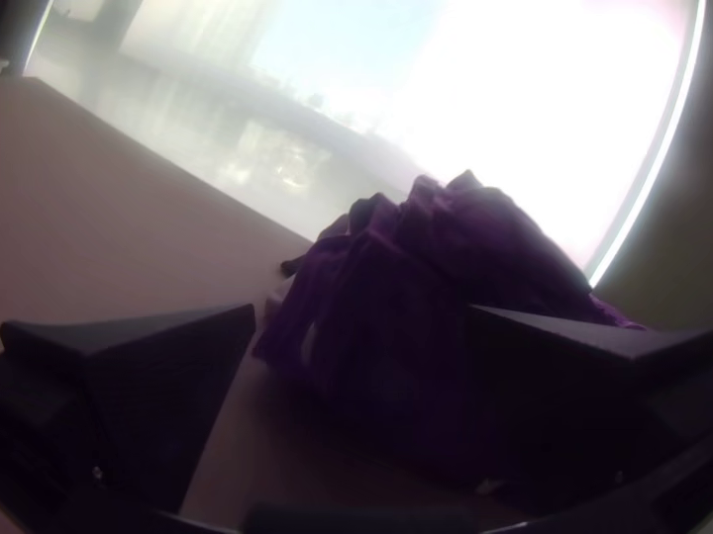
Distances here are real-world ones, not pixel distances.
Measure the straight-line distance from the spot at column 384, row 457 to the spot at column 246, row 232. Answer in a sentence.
The spot at column 246, row 232 lies at a distance from the spot at column 384, row 457 of about 35.6 cm.
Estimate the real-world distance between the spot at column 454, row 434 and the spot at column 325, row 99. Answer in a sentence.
The spot at column 454, row 434 and the spot at column 325, row 99 are 59.6 cm apart.
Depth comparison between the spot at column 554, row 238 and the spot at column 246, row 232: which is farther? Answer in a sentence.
For the spot at column 554, row 238 versus the spot at column 246, row 232, the deeper object is the spot at column 554, row 238.
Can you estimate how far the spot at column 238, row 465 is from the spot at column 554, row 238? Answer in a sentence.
Measured in 3D, the distance from the spot at column 554, row 238 to the spot at column 238, row 465 is 71.9 cm.
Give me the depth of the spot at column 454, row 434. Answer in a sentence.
Looking through the camera, the spot at column 454, row 434 is about 22.9 cm away.
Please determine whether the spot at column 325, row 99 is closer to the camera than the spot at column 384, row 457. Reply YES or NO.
NO
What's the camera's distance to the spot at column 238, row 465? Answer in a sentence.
In this image, the depth of the spot at column 238, row 465 is roughly 18.9 cm.
